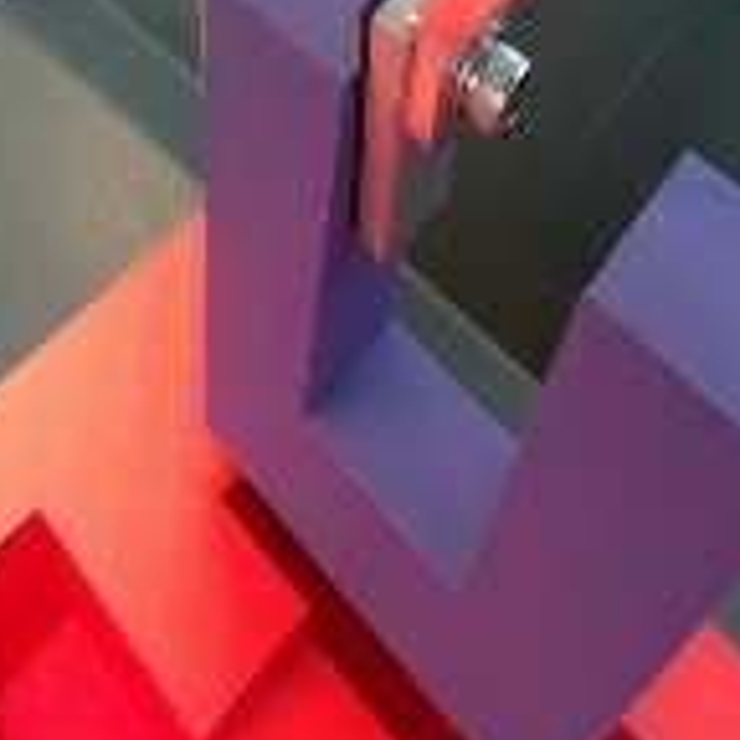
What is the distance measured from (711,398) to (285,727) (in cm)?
12.0

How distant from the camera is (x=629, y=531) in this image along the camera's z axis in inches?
4.75

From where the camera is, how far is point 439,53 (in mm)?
109

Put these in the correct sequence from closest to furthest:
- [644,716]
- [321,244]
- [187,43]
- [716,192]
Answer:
[716,192]
[321,244]
[644,716]
[187,43]

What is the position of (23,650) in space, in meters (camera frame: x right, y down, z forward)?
(-0.096, 0.058, 0.216)

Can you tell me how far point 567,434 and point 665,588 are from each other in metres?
0.021

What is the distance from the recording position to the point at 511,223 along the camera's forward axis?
286 millimetres

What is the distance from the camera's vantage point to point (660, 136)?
249 mm

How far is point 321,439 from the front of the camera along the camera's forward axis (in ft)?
0.555

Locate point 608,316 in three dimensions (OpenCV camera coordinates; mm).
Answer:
(31, -5, 108)

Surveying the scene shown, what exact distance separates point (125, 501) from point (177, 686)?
0.039 m

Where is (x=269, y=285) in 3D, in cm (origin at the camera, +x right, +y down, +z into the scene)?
(-2.0, -1.2, 15.5)

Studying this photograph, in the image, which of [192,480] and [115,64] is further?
[115,64]

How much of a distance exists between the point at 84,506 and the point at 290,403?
64 mm

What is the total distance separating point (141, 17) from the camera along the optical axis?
37.4 centimetres

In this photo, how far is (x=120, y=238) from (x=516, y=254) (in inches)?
6.01

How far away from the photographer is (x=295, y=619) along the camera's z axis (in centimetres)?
18.9

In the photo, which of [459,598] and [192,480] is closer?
[459,598]

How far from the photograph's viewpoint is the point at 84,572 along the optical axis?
7.42 inches

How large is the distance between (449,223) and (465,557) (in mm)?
156

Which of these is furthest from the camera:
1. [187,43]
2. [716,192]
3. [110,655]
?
[187,43]

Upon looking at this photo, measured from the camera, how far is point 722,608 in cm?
26.2

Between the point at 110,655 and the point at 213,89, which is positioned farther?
the point at 110,655
